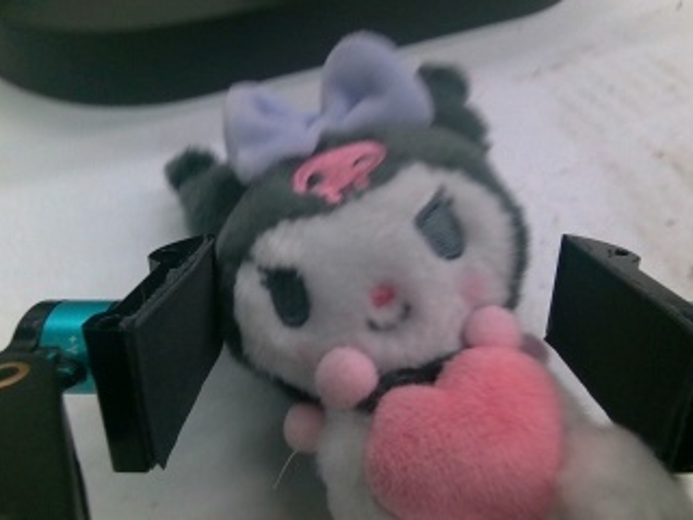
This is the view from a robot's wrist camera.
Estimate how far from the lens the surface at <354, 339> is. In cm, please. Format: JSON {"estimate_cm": 7.5}
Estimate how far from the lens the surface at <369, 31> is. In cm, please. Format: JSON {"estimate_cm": 17.8}
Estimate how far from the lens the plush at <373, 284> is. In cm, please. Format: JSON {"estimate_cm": 7.5}
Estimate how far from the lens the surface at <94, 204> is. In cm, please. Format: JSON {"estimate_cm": 14.4}
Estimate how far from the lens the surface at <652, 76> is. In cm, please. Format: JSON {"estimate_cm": 19.4}
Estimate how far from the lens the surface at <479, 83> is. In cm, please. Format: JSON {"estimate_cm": 18.5}
